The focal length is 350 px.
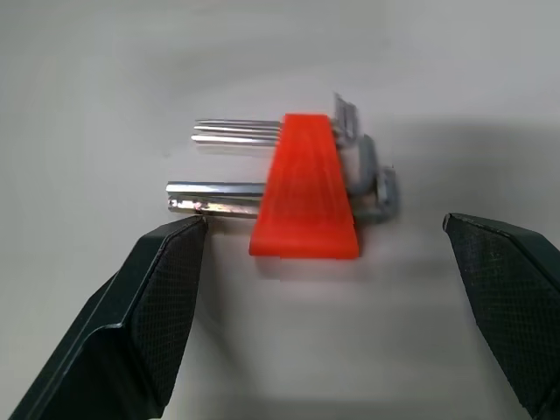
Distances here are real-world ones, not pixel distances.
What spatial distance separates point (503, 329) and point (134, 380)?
0.248ft

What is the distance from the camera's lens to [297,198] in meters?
0.10

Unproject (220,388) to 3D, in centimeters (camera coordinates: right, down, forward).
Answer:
(-1.4, 4.6, 8.8)

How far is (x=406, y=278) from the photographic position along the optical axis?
10.0 centimetres

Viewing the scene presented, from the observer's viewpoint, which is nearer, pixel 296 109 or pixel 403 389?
pixel 403 389

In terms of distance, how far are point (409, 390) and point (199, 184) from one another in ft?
0.27

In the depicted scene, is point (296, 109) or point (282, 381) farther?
point (296, 109)

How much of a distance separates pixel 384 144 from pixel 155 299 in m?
0.09

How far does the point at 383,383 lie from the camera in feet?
0.29

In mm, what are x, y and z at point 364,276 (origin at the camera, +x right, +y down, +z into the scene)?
(26, 20, 100)

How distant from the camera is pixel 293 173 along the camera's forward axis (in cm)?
10.1

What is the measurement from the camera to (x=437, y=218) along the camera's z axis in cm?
10.7

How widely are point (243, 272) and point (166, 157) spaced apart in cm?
4.8

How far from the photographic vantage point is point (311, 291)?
0.10 meters

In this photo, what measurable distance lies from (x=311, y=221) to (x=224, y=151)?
42 millimetres

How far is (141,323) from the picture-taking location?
61 millimetres

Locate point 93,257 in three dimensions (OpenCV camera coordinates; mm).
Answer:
(-55, 15, 102)

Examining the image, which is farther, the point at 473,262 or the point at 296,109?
the point at 296,109

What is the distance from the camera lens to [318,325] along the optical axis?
0.10 meters

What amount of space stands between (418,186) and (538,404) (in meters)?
0.07

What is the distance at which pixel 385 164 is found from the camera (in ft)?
0.38
